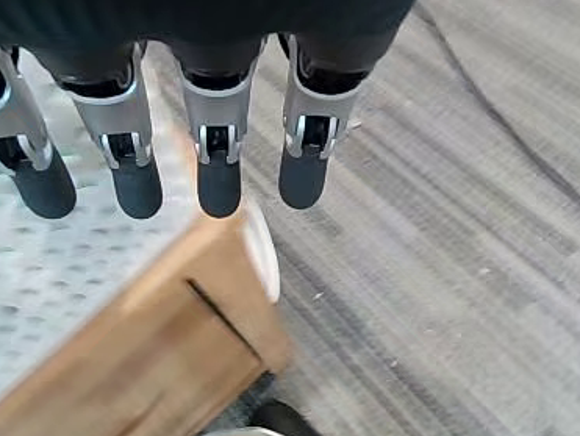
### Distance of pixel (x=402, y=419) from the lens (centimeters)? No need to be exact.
60 centimetres

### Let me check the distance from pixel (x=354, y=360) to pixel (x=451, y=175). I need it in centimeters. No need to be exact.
28 centimetres

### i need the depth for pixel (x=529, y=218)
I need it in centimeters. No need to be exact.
65 centimetres

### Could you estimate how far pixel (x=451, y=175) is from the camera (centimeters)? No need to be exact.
68 centimetres

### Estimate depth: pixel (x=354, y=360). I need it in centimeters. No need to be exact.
63 centimetres

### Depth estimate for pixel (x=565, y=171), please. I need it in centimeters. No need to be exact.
66 centimetres

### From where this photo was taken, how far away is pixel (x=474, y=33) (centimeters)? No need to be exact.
74 centimetres

